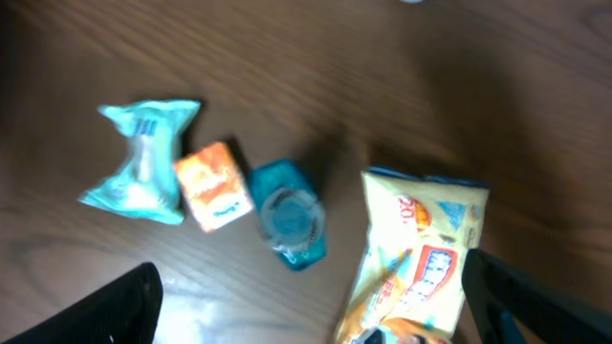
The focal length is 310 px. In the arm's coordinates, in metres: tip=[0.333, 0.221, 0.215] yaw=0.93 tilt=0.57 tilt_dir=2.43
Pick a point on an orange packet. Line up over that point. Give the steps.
Orange packet: pixel (208, 175)
Going straight down, the gripper lands at: (297, 259)
Offset right in the picture ≈ -0.080 m
Offset up in the picture ≈ 0.055 m
Picture right, in the arm's axes = (cos(yaw), sin(yaw)) = (cos(0.93), sin(0.93)) = (0.598, 0.802)
Picture up, in the arm's axes = (-sin(yaw), cos(yaw)) = (-0.802, 0.598)
Move = offset right × picture right + offset up × picture up = -0.080 × (0.598, 0.802) + 0.055 × (-0.802, 0.598) = (-0.092, -0.031) m
Target = tip + move = (0.333, 0.221) + (-0.092, -0.031) = (0.241, 0.190) m
Length of the move = √((-0.092)² + (-0.031)²) = 0.097 m
Already lined up (within 0.02 m)? 0.097 ≥ 0.02, so no
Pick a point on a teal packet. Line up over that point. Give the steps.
Teal packet: pixel (137, 194)
Going straight down, the gripper lands at: (297, 259)
Offset right in the picture ≈ -0.141 m
Offset up in the picture ≈ 0.036 m
Picture right, in the arm's axes = (cos(yaw), sin(yaw)) = (cos(0.93), sin(0.93)) = (0.598, 0.802)
Picture up, in the arm's axes = (-sin(yaw), cos(yaw)) = (-0.802, 0.598)
Move = offset right × picture right + offset up × picture up = -0.141 × (0.598, 0.802) + 0.036 × (-0.802, 0.598) = (-0.113, -0.092) m
Target = tip + move = (0.333, 0.221) + (-0.113, -0.092) = (0.220, 0.129) m
Length of the move = √((-0.113)² + (-0.092)²) = 0.146 m
Already lined up (within 0.02 m)? 0.146 ≥ 0.02, so no
